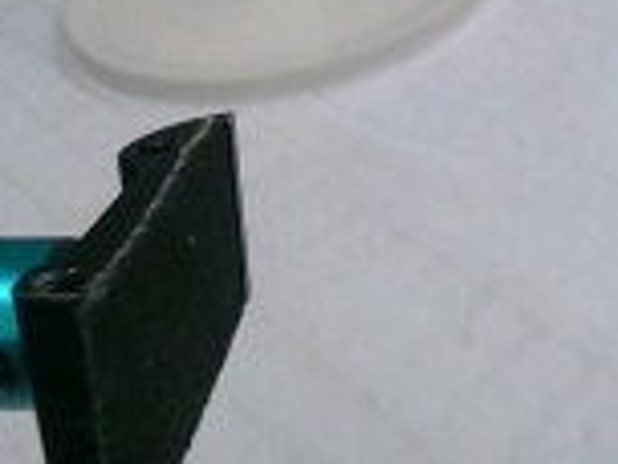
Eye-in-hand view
> Given pixel (493, 22) and pixel (615, 172), return the one farther from the camera. Reply in plain English.
pixel (493, 22)
> Can you estimate how far pixel (493, 22) is from pixel (615, 172)? Reply in plain English.
Straight line: 11.0 cm.
> whats closer to the camera pixel (522, 46) or pixel (58, 388)
Reply in plain English.
Closer: pixel (58, 388)
> how far apart pixel (559, 140) and pixel (611, 148)
Reply in plain English.
Best guess: 1.8 cm.
> How much distance lies between pixel (522, 46) and pixel (58, 388), point to point? Reply in plain English.
About 29.6 cm, straight-line.
